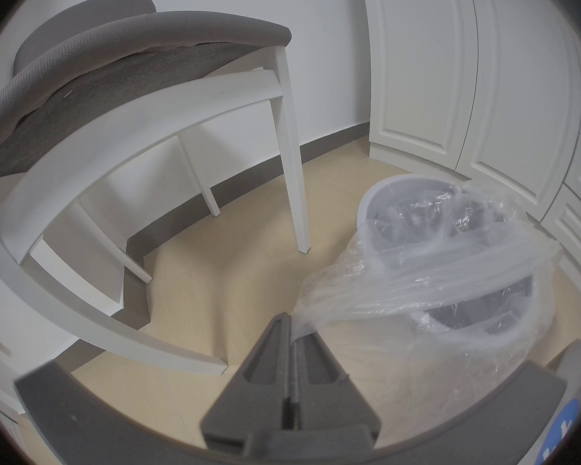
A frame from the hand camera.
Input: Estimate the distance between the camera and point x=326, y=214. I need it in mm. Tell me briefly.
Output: 536 mm, roughly.
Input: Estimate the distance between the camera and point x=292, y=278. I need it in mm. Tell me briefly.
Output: 397 mm, roughly.
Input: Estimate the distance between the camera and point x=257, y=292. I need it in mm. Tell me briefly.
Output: 384 mm, roughly.
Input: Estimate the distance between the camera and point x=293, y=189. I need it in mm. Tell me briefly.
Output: 316 mm, roughly.
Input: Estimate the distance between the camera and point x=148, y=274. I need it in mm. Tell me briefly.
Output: 436 mm, roughly.
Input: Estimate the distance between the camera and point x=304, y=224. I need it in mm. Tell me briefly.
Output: 381 mm, roughly.
